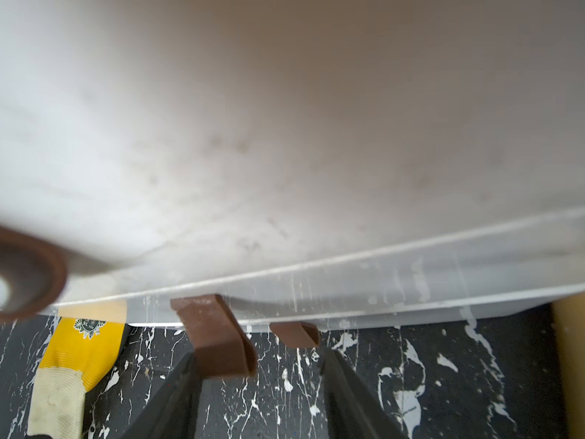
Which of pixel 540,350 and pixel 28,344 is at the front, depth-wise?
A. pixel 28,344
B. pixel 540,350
B. pixel 540,350

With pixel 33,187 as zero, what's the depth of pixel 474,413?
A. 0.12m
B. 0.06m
A. 0.12m

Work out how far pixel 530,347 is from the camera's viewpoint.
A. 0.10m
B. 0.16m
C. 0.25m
B. 0.16m

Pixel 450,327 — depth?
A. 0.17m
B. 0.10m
A. 0.17m

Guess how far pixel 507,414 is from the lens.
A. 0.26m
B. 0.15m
B. 0.15m

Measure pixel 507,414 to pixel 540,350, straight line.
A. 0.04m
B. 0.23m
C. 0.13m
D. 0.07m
A. 0.04m

